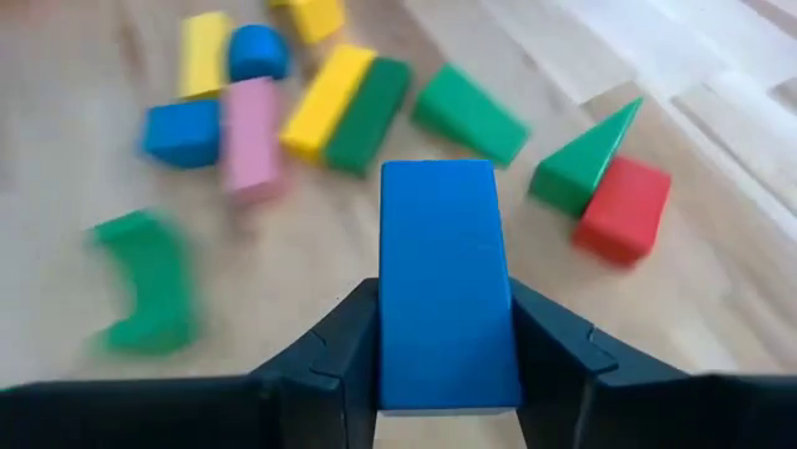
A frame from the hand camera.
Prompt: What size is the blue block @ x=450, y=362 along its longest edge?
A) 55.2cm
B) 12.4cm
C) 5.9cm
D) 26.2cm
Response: C

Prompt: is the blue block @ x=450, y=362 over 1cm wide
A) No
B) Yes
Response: B

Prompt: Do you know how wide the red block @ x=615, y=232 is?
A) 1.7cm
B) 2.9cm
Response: B

